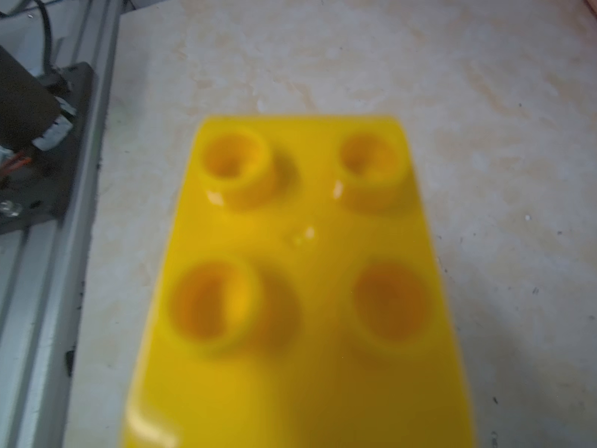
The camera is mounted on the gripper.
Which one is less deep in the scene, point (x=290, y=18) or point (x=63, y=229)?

Point (x=63, y=229), by the look of it.

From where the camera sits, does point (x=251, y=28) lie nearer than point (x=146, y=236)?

No.

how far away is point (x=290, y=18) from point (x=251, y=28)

Approximately 45 millimetres.

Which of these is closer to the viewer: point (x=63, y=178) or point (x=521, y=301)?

Pretty sure it's point (x=521, y=301).

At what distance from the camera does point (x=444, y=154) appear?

Roughly 181 millimetres from the viewpoint.

